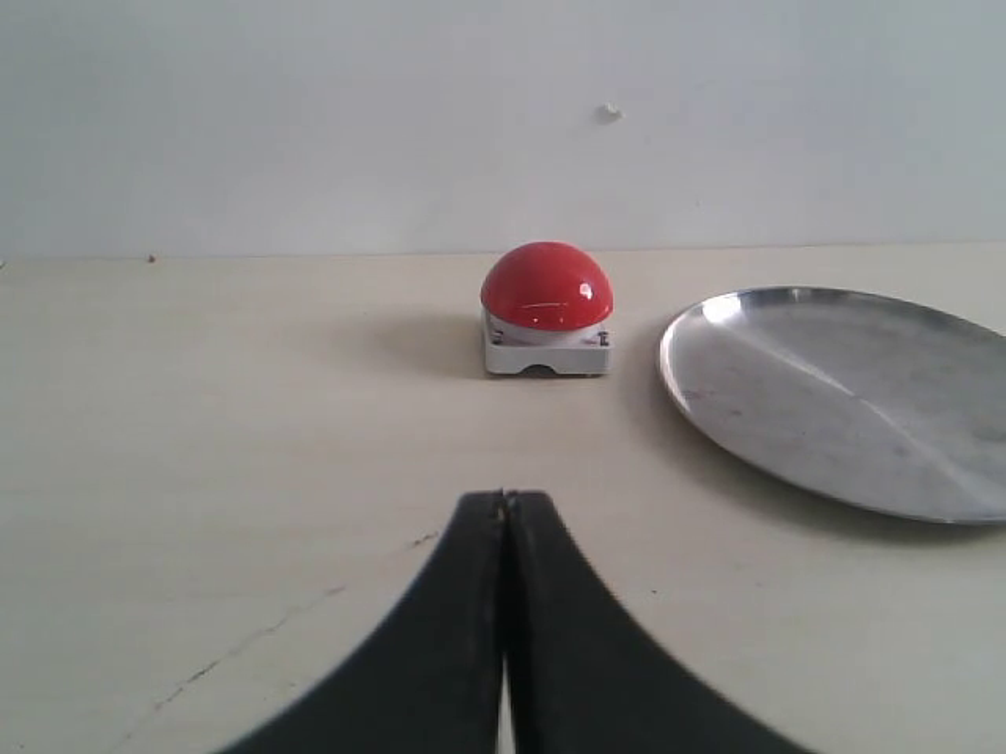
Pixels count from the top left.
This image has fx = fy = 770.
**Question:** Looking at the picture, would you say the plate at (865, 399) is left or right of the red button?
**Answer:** right

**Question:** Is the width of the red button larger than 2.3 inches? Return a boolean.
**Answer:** true

